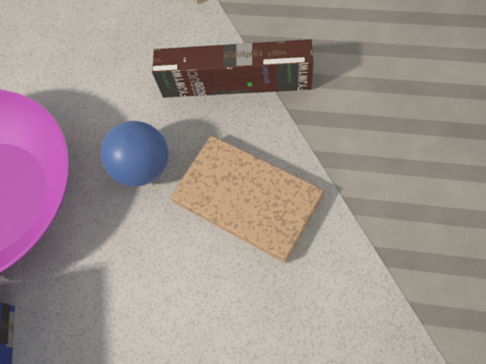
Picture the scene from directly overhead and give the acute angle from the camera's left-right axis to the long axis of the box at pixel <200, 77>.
About 0°.
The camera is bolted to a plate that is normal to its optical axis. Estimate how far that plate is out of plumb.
About 67°.
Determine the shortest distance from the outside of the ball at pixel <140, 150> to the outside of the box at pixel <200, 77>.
About 32 millimeters.
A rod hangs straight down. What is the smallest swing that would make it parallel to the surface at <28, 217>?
About 90°.
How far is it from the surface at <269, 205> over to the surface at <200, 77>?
About 95 millimeters.
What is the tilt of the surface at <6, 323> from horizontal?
About 90°.
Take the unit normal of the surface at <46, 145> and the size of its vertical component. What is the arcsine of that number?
About 48°.
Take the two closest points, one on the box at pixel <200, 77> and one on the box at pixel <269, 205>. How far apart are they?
About 35 millimeters.
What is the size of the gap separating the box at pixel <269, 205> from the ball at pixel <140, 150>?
About 12 millimeters.
